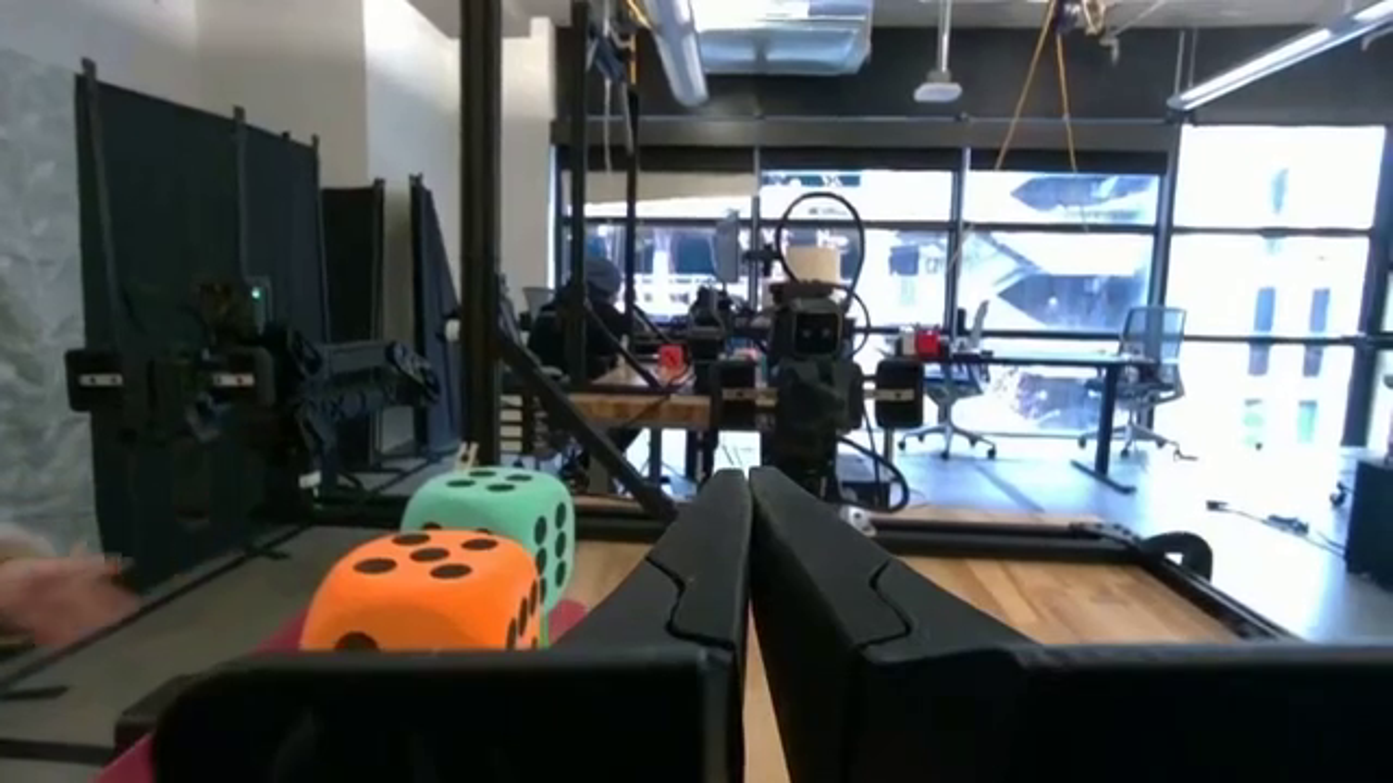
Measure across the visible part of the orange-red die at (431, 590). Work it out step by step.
Real size ≈ 9.0 cm
Edges: (318, 590), (538, 590)
Size in pixels = 538 − 318 = 220 px
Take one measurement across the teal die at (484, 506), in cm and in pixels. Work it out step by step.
Real size ≈ 9.7 cm
Edges: (433, 479), (573, 555)
Size in pixels = √((573 − 433)² + (555 − 479)²) = 159 px
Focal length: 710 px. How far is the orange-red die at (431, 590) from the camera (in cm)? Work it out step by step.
Distance from the camera = focal length × real size / size in pixels = 710 × 9.0 / 220 = 29.0 cm
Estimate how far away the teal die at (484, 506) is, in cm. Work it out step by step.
Distance from the camera = focal length × real size / size in pixels = 710 × 9.7 / 159 = 43.3 cm
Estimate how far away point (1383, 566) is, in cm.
283.6
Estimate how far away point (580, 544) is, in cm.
78.8
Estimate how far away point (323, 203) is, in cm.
343.5
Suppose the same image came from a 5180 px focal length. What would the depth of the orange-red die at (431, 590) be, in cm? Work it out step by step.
Distance from the camera = focal length × real size / size in pixels = 5180 × 9.0 / 220 = 211.9 cm
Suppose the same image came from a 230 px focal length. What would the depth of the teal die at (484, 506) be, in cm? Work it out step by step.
Distance from the camera = focal length × real size / size in pixels = 230 × 9.7 / 159 = 14.0 cm
